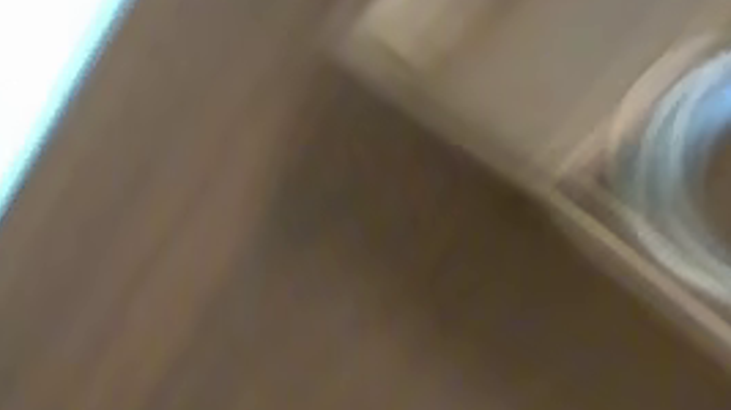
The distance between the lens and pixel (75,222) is 48.6 centimetres.
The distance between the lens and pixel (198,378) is 44.0 centimetres.
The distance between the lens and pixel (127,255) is 46.9 centimetres.
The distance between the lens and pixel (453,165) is 42.0 centimetres.
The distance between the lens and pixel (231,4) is 48.0 centimetres.
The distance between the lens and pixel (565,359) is 38.4 centimetres.
